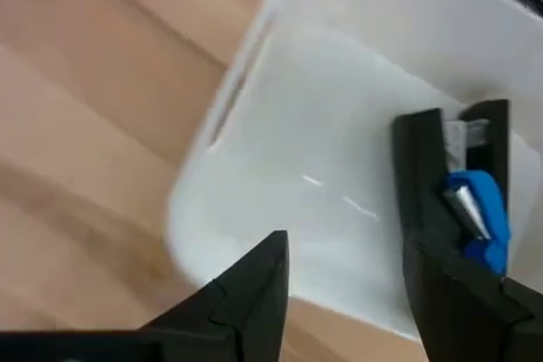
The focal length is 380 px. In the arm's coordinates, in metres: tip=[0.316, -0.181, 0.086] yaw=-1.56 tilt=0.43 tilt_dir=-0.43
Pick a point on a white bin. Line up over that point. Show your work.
White bin: at (370, 48)
Going straight down, the gripper lands at: (302, 228)
Offset right in the picture ~ 0.038 m
Offset up in the picture ~ 0.099 m
Picture right, in the arm's axes = (cos(yaw), sin(yaw)) = (cos(-1.56), sin(-1.56)) = (0.011, -1.000)
Picture up, in the arm's axes = (-sin(yaw), cos(yaw)) = (1.000, 0.011)
Move = offset right * picture right + offset up * picture up = 0.038 * (0.011, -1.000) + 0.099 * (1.000, 0.011) = (0.099, -0.037) m
Target = tip + move = (0.316, -0.181) + (0.099, -0.037) = (0.415, -0.218) m
Length of the move = sqrt(0.099**2 + (-0.037)**2) = 0.106 m
Lined up before the move (within 0.02 m)? 0.106 >= 0.02, so no
